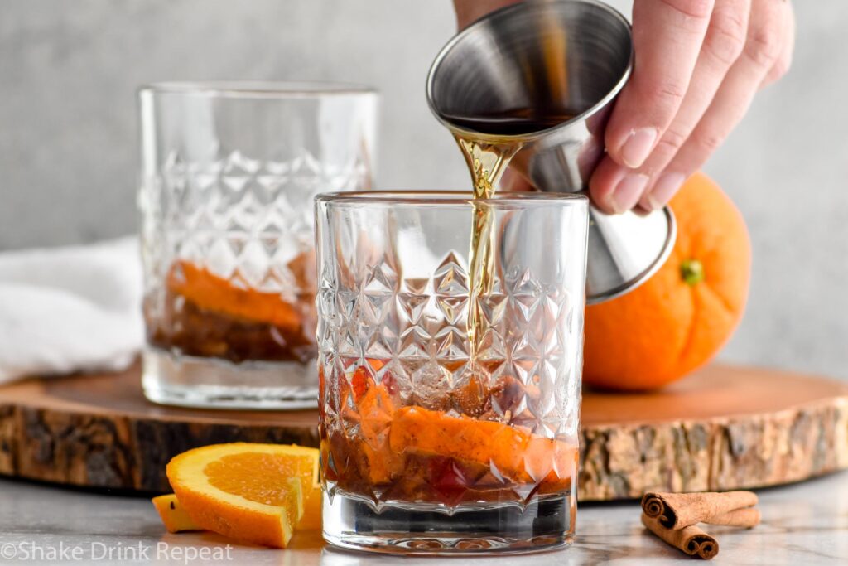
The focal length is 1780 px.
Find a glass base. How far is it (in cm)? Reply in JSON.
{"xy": [449, 526], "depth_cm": 49.6}
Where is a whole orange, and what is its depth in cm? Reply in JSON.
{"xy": [675, 298], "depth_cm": 66.2}
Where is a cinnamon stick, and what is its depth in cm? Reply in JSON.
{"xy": [700, 508], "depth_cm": 54.3}
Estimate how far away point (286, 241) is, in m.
0.650
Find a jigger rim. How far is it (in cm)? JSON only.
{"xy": [646, 270], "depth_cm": 58.5}
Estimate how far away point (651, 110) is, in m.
0.542
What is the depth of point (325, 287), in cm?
51.5
